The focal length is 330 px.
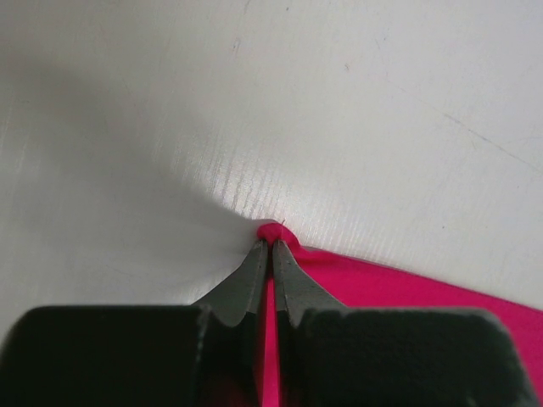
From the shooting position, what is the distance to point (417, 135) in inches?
6.83

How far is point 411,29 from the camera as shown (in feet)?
0.52

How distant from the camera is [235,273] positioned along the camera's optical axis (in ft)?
0.34

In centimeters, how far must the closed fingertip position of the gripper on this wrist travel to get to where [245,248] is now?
1.1

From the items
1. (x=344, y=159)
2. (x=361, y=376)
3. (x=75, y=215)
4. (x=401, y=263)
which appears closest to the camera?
(x=361, y=376)

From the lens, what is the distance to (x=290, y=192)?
152mm

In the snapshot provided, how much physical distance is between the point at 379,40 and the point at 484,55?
71mm

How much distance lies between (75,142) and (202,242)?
6.0 centimetres

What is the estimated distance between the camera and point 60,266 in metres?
0.12

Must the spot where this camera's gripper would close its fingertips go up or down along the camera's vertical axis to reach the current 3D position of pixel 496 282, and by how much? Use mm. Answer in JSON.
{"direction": "down", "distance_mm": 34}

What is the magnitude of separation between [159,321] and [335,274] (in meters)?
0.14

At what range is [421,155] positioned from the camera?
6.98 inches

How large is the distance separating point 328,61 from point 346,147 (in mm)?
39

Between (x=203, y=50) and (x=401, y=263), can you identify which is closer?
(x=203, y=50)

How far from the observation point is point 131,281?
133 millimetres

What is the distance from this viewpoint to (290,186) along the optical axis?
0.498 feet

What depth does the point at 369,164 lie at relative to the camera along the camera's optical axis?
6.52 inches

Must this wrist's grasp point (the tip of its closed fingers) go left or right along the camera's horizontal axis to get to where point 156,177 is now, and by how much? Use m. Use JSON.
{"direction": "left", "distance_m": 0.044}

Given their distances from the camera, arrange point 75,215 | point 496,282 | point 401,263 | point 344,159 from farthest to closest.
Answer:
1. point 496,282
2. point 401,263
3. point 344,159
4. point 75,215

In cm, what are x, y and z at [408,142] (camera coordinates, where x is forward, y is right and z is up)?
(17.2, 7.0, 3.4)

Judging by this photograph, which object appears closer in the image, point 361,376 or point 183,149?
point 361,376

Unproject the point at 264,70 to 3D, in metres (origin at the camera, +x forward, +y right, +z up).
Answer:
(0.136, -0.004, 0.056)

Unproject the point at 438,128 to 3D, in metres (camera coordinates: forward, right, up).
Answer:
(0.178, 0.088, 0.043)

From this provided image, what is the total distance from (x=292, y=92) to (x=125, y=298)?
11.0cm

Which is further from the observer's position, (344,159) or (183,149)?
(344,159)

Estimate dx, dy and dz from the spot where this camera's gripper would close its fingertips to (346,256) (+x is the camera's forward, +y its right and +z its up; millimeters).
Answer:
(23, 39, -8)
